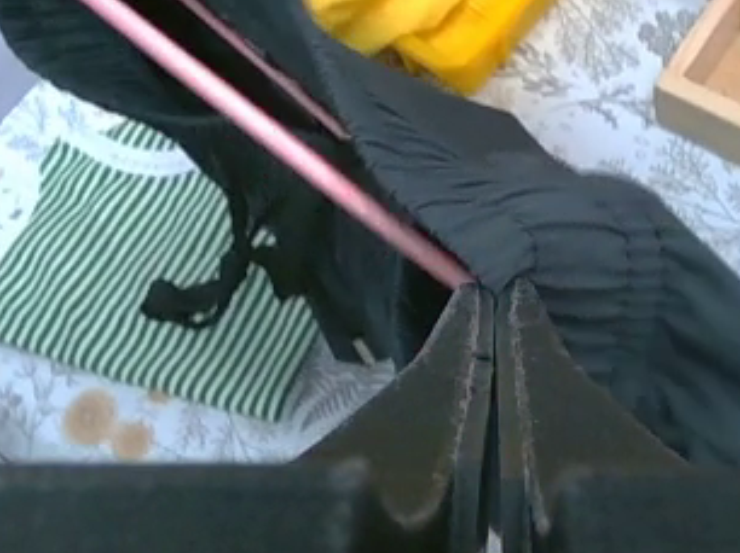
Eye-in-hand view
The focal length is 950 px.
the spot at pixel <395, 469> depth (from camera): 80 mm
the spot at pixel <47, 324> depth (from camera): 729 mm
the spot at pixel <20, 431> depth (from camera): 714 mm
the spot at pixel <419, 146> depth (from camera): 181 mm
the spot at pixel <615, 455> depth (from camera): 81 mm
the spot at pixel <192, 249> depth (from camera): 713 mm
